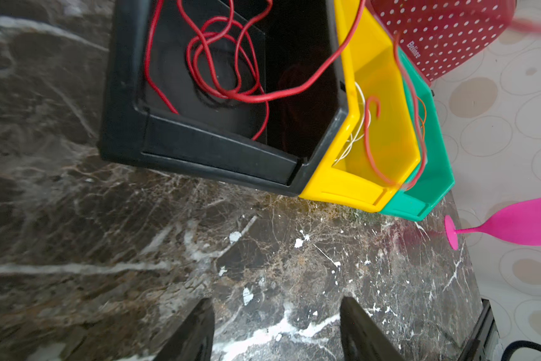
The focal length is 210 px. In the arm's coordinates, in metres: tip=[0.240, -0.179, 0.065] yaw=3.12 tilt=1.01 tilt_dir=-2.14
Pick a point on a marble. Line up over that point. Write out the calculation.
Marble: at (107, 244)
Where the gripper would land: (220, 297)
Error right in the image: about -0.065 m
Error up in the image: about 0.028 m
Image right, in the arm's axes = (cos(yaw), sin(yaw)) = (cos(3.12), sin(3.12)) = (-1.000, 0.022)
Image up, in the arm's axes = (-sin(yaw), cos(yaw)) = (-0.022, -1.000)
Move = error right * image right + error up * image up = -0.065 * (-1.000, 0.022) + 0.028 * (-0.022, -1.000) = (0.064, -0.029) m
New position = tip + move = (0.240, -0.179) + (0.064, -0.029) = (0.304, -0.208) m
Length of the move = sqrt(0.064^2 + (-0.029)^2) = 0.070 m
Lined up before moving (within 0.02 m)? 0.070 >= 0.02, so no
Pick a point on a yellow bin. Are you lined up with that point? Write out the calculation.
Yellow bin: at (345, 182)
Where the gripper would land: (220, 297)
Error right in the image: about 0.085 m
Error up in the image: about 0.082 m
Image right, in the arm's axes = (cos(yaw), sin(yaw)) = (cos(3.12), sin(3.12)) = (-1.000, 0.022)
Image up, in the arm's axes = (-sin(yaw), cos(yaw)) = (-0.022, -1.000)
Move = error right * image right + error up * image up = 0.085 * (-1.000, 0.022) + 0.082 * (-0.022, -1.000) = (-0.087, -0.080) m
New position = tip + move = (0.240, -0.179) + (-0.087, -0.080) = (0.153, -0.259) m
Length of the move = sqrt((-0.087)^2 + (-0.080)^2) = 0.118 m
Lined up (within 0.02 m)? 0.118 >= 0.02, so no
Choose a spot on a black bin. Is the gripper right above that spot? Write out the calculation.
Black bin: at (200, 143)
Where the gripper would land: (220, 297)
Error right in the image: about -0.038 m
Error up in the image: about 0.073 m
Image right, in the arm's axes = (cos(yaw), sin(yaw)) = (cos(3.12), sin(3.12)) = (-1.000, 0.022)
Image up, in the arm's axes = (-sin(yaw), cos(yaw)) = (-0.022, -1.000)
Move = error right * image right + error up * image up = -0.038 * (-1.000, 0.022) + 0.073 * (-0.022, -1.000) = (0.036, -0.074) m
New position = tip + move = (0.240, -0.179) + (0.036, -0.074) = (0.276, -0.253) m
Length of the move = sqrt(0.036^2 + (-0.074)^2) = 0.082 m
Lined up (within 0.02 m)? 0.082 >= 0.02, so no
